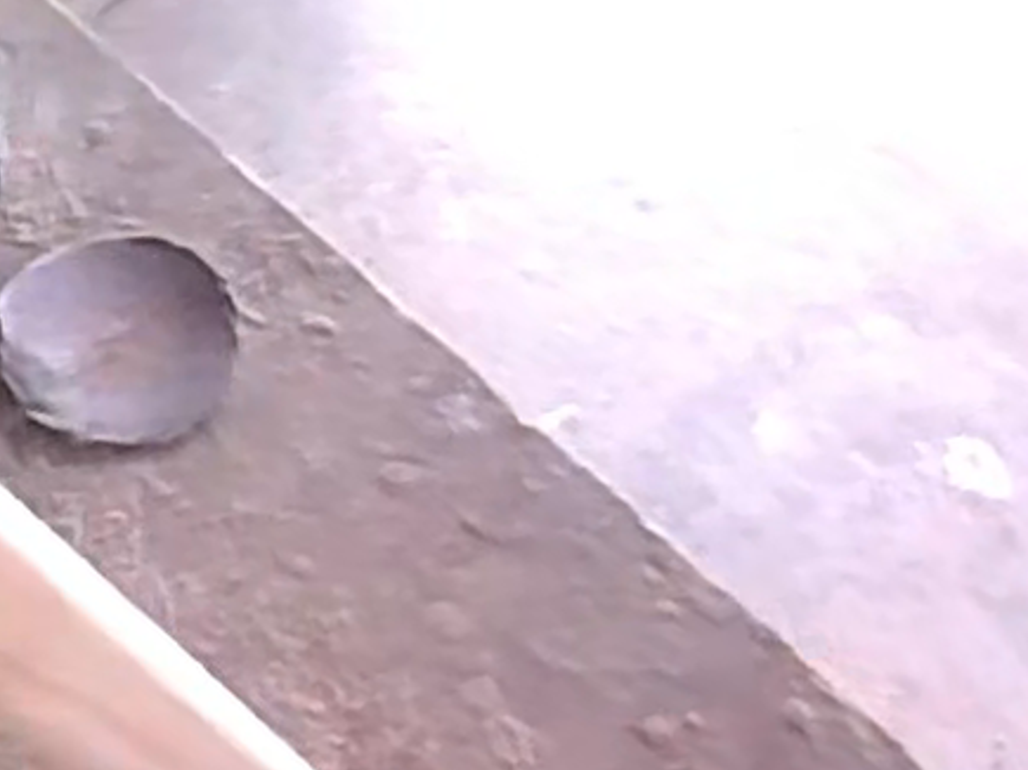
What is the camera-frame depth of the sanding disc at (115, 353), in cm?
79.7
